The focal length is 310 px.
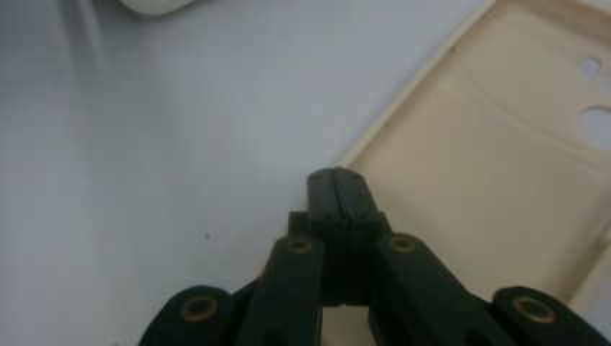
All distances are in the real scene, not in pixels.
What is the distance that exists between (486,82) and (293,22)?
3.54 inches

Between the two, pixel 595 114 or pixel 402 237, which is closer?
pixel 402 237

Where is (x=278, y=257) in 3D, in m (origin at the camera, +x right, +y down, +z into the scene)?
(-0.005, 0.017, 0.064)

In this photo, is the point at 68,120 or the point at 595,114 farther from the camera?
the point at 68,120

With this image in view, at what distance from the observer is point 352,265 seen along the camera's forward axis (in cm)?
7.3

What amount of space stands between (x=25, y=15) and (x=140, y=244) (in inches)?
5.98

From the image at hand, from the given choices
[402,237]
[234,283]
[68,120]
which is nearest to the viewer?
[402,237]

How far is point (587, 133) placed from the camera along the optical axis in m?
0.117

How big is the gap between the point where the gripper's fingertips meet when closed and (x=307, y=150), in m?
0.023

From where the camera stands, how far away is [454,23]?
0.456 feet

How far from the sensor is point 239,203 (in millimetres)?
123

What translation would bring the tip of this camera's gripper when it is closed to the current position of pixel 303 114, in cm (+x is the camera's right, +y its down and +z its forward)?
(-1.0, -3.1, 2.0)

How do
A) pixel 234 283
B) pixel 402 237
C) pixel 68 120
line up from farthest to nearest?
pixel 68 120
pixel 234 283
pixel 402 237

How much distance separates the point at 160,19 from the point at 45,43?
63 millimetres

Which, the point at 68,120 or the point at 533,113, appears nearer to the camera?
the point at 533,113

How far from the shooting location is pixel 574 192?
0.110 metres

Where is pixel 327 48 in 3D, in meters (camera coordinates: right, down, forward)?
(0.010, -0.056, 0.142)

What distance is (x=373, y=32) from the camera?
142mm

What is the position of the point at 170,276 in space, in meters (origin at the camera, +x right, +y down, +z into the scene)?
(-0.051, 0.039, 0.117)

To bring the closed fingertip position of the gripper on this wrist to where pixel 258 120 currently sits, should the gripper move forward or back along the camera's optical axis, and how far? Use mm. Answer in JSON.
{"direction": "forward", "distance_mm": 22}

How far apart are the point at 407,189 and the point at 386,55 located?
70mm

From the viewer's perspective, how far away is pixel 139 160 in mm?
134

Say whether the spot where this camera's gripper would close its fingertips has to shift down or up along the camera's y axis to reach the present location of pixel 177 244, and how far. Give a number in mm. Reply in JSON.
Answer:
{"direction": "down", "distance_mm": 21}

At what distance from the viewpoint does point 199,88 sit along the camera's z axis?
143mm

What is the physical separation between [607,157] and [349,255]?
0.110 m

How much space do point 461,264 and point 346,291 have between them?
0.039 m

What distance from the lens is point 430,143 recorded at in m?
0.105
